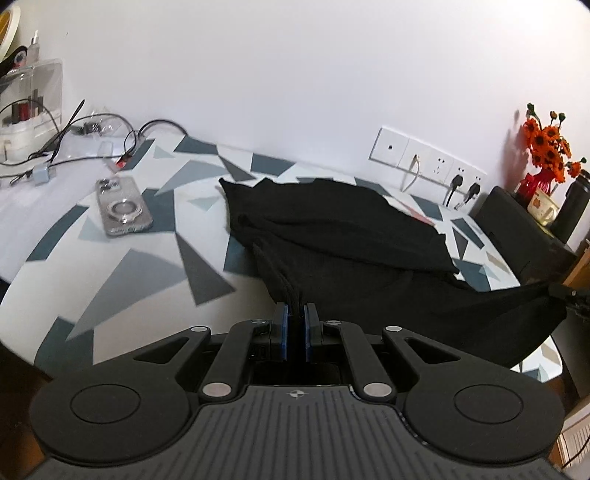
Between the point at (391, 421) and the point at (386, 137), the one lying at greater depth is the point at (386, 137).
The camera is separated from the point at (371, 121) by 63.6 centimetres.
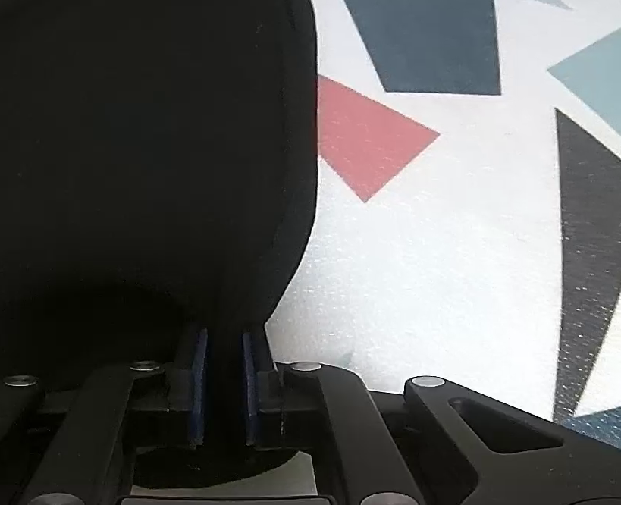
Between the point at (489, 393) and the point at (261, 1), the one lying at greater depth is the point at (261, 1).
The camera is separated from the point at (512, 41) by 29.8 centimetres.
